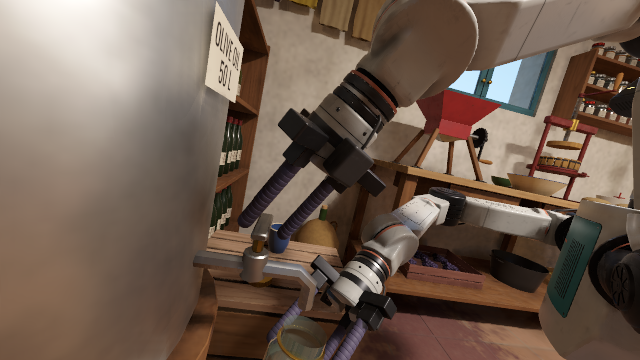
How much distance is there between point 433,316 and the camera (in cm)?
141.6

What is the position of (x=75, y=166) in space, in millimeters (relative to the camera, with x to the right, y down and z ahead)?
(-128, -7, 121)

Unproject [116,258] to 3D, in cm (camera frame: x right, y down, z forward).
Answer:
(-13.3, 5.1, 15.0)

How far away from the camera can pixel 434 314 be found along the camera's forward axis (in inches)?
56.61

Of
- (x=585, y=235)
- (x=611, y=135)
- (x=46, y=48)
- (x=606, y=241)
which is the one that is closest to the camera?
(x=46, y=48)

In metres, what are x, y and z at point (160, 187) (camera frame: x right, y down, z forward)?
(-0.116, 0.005, 0.168)

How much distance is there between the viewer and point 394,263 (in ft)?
1.277

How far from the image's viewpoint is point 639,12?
246 mm

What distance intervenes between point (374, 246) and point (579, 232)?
44.6cm

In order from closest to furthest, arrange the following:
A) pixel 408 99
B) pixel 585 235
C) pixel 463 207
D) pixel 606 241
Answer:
pixel 408 99 < pixel 606 241 < pixel 585 235 < pixel 463 207

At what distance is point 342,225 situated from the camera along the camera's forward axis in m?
1.834

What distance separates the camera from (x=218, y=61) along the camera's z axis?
7.69 inches

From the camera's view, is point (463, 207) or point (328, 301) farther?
point (463, 207)

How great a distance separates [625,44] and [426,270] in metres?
1.267

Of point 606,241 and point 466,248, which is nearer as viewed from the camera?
point 606,241

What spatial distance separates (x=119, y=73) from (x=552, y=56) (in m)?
2.704

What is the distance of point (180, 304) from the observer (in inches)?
9.02

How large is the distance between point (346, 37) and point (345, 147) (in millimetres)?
1707

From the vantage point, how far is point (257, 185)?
1.713m

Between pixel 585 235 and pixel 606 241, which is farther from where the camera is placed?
pixel 585 235

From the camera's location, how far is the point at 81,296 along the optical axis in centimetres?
13.7

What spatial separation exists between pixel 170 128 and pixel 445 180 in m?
1.164

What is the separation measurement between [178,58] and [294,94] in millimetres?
1568
